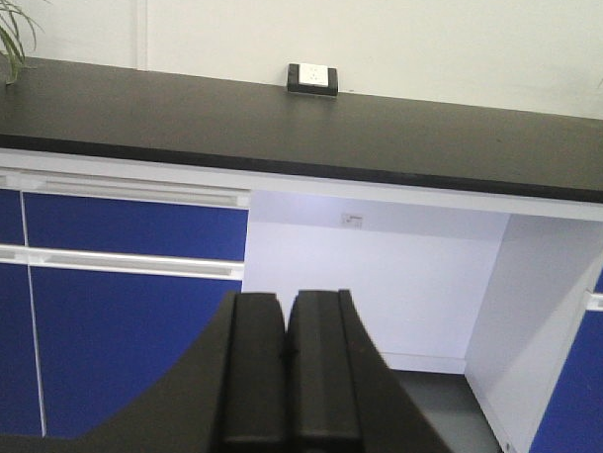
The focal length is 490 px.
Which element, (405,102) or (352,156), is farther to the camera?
(405,102)

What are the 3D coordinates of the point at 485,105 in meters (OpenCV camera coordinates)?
(0.580, -0.383, 1.548)

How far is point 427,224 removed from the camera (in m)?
1.308

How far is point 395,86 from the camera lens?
1.500 m

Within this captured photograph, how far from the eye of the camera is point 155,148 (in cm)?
79.3

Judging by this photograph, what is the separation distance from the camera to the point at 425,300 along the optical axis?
1416 mm

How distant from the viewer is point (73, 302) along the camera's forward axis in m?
0.934

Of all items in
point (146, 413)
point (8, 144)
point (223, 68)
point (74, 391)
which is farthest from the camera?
point (223, 68)

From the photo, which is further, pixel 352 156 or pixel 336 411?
pixel 352 156

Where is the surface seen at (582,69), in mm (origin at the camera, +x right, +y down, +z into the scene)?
(867, -485, 1522)

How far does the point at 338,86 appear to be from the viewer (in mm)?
1482

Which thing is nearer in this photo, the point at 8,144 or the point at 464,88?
the point at 8,144

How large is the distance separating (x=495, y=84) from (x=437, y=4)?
313 millimetres

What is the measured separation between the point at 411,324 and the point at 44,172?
1.055 metres

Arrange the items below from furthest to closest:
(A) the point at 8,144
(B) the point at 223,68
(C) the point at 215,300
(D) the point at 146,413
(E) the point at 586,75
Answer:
(E) the point at 586,75, (B) the point at 223,68, (C) the point at 215,300, (A) the point at 8,144, (D) the point at 146,413

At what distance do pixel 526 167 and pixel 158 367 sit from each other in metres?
0.824

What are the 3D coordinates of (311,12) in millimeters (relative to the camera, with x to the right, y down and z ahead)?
(30, -618, 1386)

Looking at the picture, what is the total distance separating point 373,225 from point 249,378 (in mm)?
1228

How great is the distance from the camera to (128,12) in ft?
4.418

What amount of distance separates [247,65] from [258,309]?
4.682ft

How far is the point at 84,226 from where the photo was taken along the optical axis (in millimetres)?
873

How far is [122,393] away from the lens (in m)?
1.031

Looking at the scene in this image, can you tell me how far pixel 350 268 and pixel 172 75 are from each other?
0.755m
